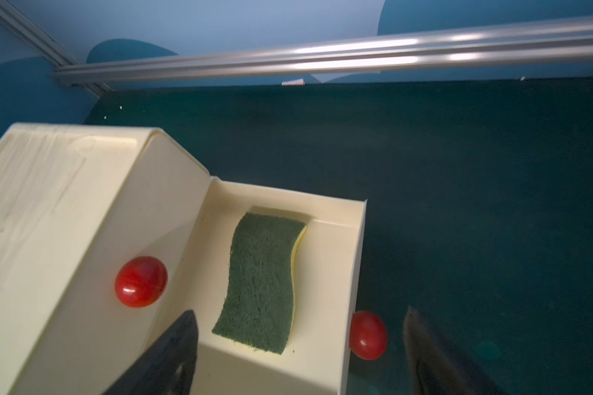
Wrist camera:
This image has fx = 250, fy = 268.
[request] distance left right from fingers to the red ball at <140, 283> (meters)? No need to be exact. Use signs: + is left.
[reply] +0.10
[request] You're trying to reach the sponge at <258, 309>. Move left or right?
[reply] left
[request] What's the camera depth reading for the red ball at <140, 283> (meters)? No need to be exact.
[reply] 0.16
[request] The sponge: how far in front of the fingers, along the direction the hand points (meters)? No need to be exact.
[reply] 0.10
